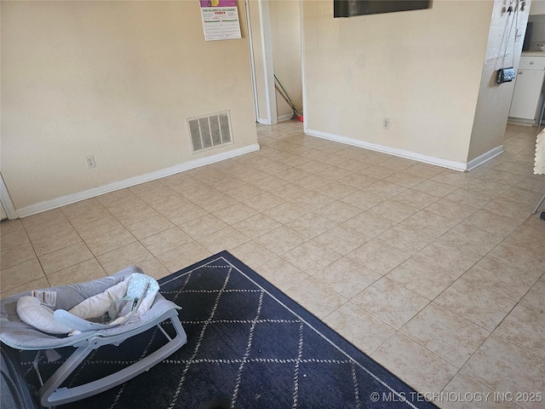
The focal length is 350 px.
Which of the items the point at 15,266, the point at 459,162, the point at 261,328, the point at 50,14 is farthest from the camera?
the point at 459,162

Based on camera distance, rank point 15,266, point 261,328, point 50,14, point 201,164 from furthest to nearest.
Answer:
point 201,164, point 50,14, point 15,266, point 261,328

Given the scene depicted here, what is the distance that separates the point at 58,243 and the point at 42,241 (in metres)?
0.15

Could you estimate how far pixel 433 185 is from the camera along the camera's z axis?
3195 mm

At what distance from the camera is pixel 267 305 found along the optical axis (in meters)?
1.92

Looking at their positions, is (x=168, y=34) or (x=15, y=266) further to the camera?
(x=168, y=34)

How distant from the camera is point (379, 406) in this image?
1379mm

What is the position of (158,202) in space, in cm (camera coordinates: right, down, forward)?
(-105, -2, 323)

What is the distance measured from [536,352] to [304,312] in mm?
1045

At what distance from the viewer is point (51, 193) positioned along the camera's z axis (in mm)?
3234

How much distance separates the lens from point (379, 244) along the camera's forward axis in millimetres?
2383

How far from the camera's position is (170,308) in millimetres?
1558

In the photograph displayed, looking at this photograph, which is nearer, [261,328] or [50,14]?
[261,328]

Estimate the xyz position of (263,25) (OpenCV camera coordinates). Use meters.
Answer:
(-0.13, -2.58, 5.05)

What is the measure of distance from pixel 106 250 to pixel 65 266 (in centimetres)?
28

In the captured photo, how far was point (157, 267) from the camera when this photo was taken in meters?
2.30

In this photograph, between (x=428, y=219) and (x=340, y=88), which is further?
(x=340, y=88)

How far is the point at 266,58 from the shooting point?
5266mm

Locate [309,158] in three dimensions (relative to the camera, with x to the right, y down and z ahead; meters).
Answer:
(0.43, -0.54, 4.08)

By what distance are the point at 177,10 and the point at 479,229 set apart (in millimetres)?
3294

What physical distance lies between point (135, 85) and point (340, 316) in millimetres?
2869

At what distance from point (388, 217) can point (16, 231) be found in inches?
118

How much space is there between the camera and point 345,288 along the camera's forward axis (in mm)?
2006
